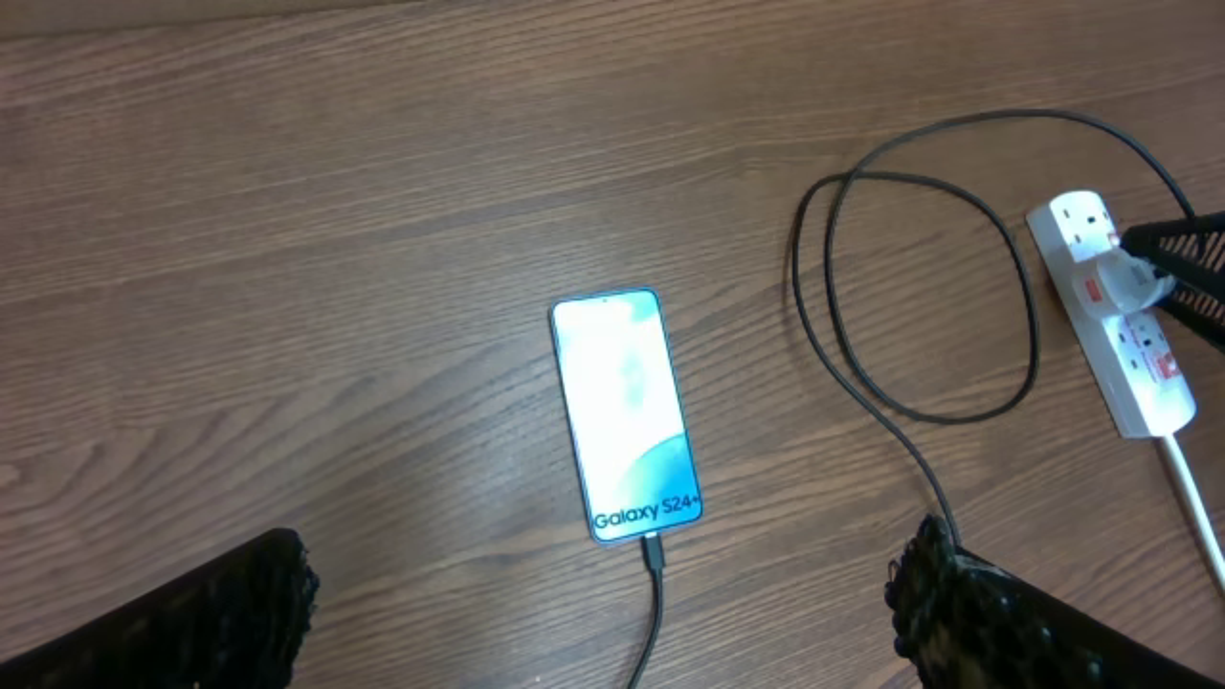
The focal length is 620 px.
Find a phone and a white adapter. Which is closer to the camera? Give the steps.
Phone: at (609, 335), depth ≈ 41.4 cm
White adapter: at (1107, 286), depth ≈ 46.8 cm
Depths: 41.4 < 46.8
Closer to the camera: phone
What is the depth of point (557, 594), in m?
0.382
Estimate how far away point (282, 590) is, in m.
0.088
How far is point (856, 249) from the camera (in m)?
0.483
